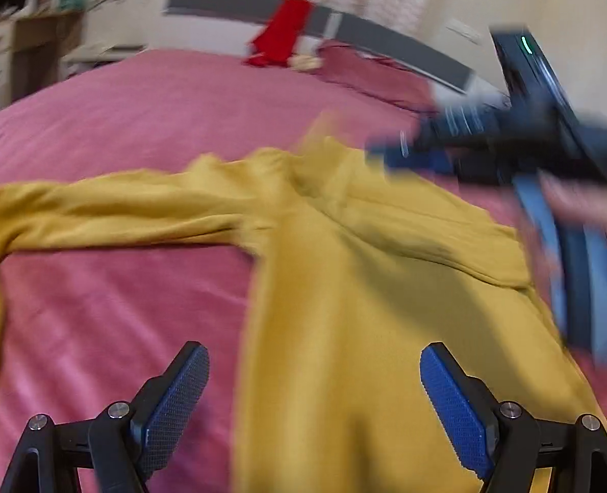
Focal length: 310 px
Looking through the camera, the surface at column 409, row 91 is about 144.4 cm away.
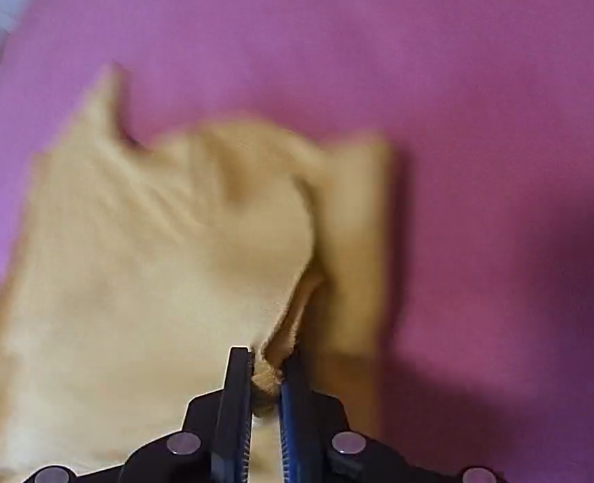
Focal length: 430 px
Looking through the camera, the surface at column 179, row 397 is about 16.4 cm away.
